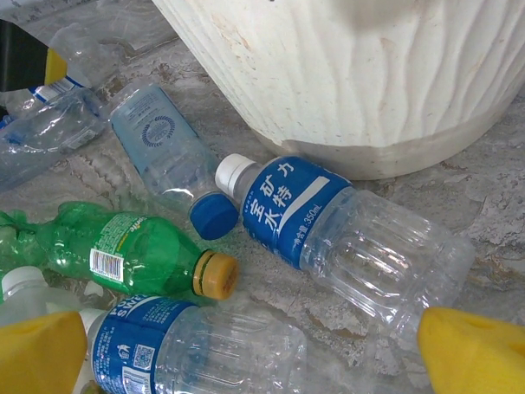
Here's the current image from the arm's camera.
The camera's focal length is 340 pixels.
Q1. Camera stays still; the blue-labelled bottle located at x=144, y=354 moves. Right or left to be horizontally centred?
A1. right

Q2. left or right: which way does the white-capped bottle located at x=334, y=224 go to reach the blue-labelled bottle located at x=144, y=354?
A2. left

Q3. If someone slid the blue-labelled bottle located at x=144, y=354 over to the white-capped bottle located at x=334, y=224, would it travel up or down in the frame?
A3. up

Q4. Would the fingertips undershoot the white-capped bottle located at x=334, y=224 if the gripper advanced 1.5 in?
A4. yep

